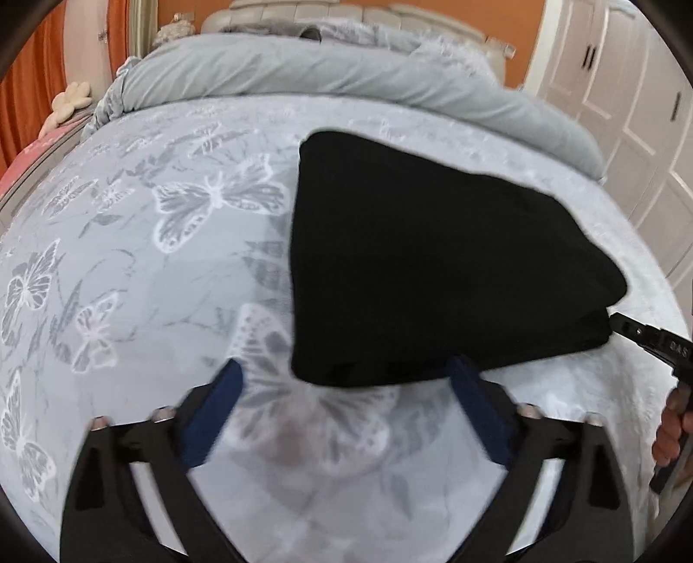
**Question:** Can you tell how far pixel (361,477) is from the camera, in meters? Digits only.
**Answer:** 0.113

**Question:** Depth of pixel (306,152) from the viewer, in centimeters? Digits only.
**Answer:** 23.1

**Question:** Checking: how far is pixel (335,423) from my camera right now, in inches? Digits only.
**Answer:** 5.1

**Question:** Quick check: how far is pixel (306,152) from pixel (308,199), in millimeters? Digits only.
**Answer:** 80

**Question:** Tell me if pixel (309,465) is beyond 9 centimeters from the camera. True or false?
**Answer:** true

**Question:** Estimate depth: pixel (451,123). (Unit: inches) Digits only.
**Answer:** 20.5

